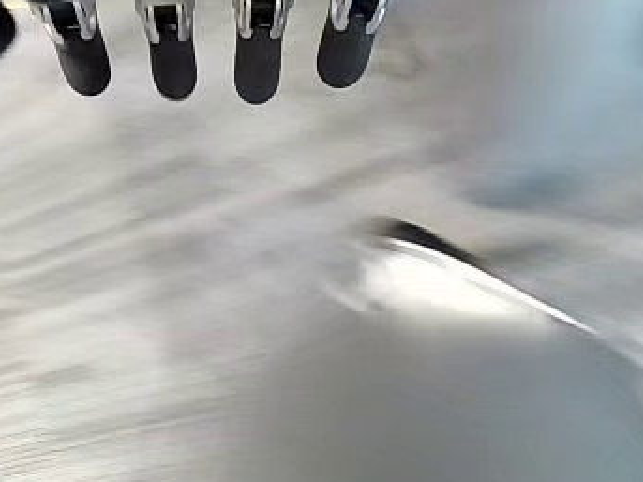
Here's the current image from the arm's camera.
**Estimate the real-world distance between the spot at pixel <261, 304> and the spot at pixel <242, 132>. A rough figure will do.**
20cm

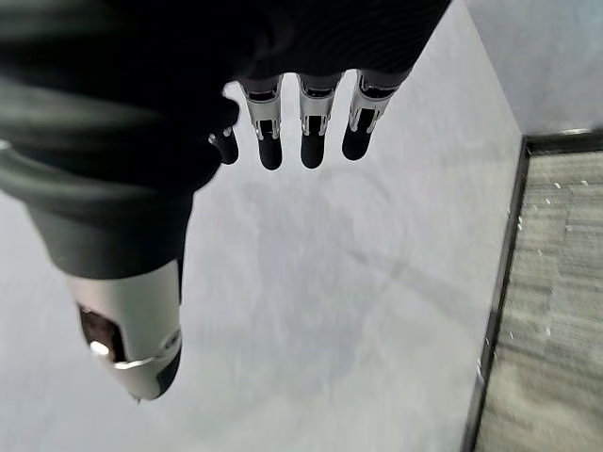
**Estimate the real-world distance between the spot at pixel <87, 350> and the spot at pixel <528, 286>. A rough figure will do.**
72cm

